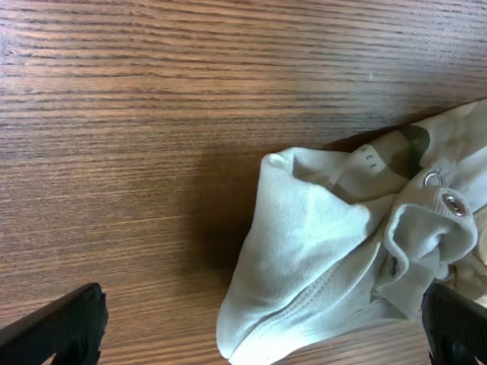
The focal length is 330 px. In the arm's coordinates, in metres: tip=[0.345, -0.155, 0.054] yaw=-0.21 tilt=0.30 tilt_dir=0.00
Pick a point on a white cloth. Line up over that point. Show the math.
White cloth: at (351, 242)
Spot straight below the gripper: (224, 202)
Offset right in the image: about 0.048 m
Offset up in the image: about -0.009 m
Image right, in the arm's axes = (cos(yaw), sin(yaw)) = (cos(-0.21), sin(-0.21)) = (0.978, -0.208)
Image up, in the arm's axes = (-sin(yaw), cos(yaw)) = (0.208, 0.978)
Move = offset right * image right + offset up * image up = 0.048 * (0.978, -0.208) + (-0.009) * (0.208, 0.978) = (0.045, -0.019) m
Target = tip + move = (0.345, -0.155) + (0.045, -0.019) = (0.390, -0.174) m
Distance to move = sqrt(0.045^2 + (-0.019)^2) = 0.049 m
Lined up to begin with (within 0.02 m)? 0.049 >= 0.02, so no
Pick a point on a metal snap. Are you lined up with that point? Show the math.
Metal snap: at (457, 211)
Spot straight below the gripper: (224, 202)
Offset right in the image: about 0.096 m
Offset up in the image: about 0.002 m
Image right, in the arm's axes = (cos(yaw), sin(yaw)) = (cos(-0.21), sin(-0.21)) = (0.978, -0.208)
Image up, in the arm's axes = (-sin(yaw), cos(yaw)) = (0.208, 0.978)
Move = offset right * image right + offset up * image up = 0.096 * (0.978, -0.208) + 0.002 * (0.208, 0.978) = (0.094, -0.018) m
Target = tip + move = (0.345, -0.155) + (0.094, -0.018) = (0.439, -0.173) m
Distance to move = sqrt(0.094^2 + (-0.018)^2) = 0.096 m
Lined up (within 0.02 m)? 0.096 >= 0.02, so no
